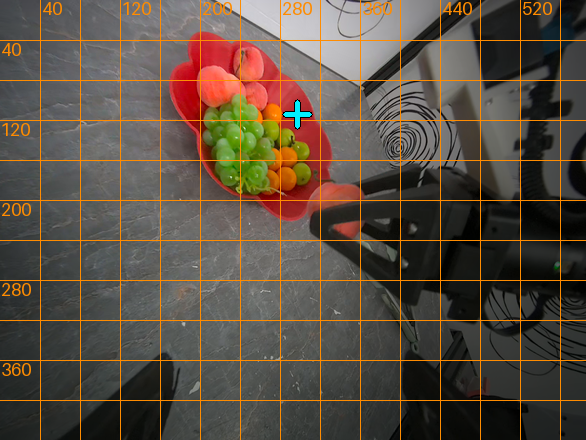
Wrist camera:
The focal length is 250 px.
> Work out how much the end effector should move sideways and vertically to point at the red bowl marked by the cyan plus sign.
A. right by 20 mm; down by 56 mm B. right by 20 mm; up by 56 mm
B. right by 20 mm; up by 56 mm
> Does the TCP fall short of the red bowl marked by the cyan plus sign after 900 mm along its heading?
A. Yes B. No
B. No
